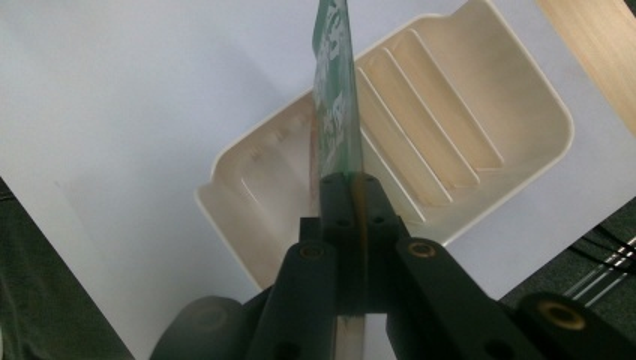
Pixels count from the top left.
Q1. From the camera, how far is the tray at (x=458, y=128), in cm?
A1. Roughly 26.7 centimeters.

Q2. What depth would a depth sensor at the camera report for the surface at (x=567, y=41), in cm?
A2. Looks like 32.6 centimeters.

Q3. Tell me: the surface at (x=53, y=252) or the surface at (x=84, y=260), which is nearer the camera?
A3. The surface at (x=84, y=260) is nearer.

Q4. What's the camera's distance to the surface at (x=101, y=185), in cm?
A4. The surface at (x=101, y=185) sits about 29.7 centimeters away.

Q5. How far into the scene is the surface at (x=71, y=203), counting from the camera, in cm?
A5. Roughly 29.7 centimeters.

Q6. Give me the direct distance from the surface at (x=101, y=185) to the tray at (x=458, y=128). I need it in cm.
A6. approx 31.9 centimeters

